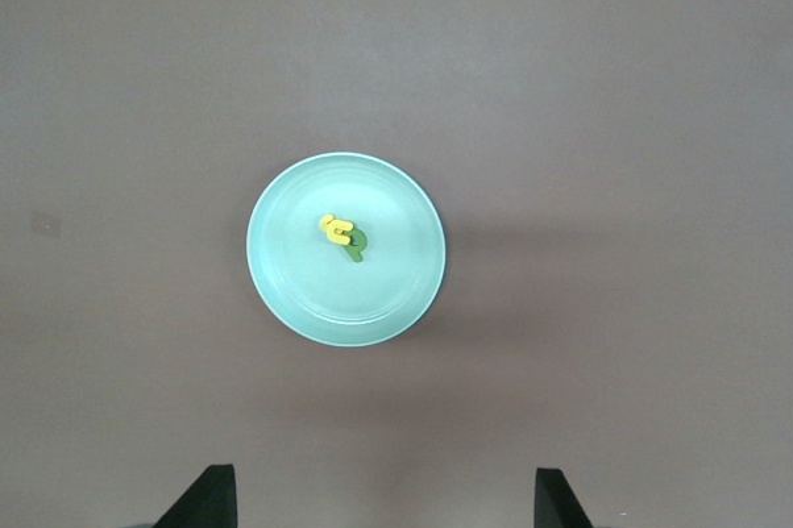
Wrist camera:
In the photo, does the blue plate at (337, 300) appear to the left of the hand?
Yep
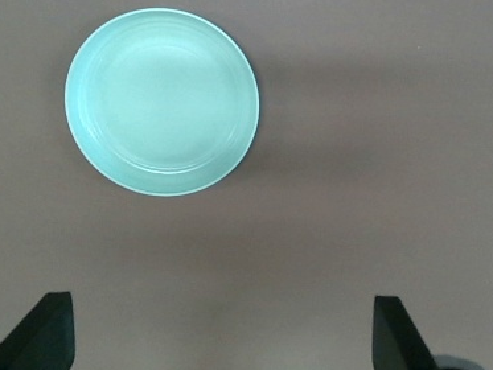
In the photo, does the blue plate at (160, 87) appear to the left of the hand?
Yep
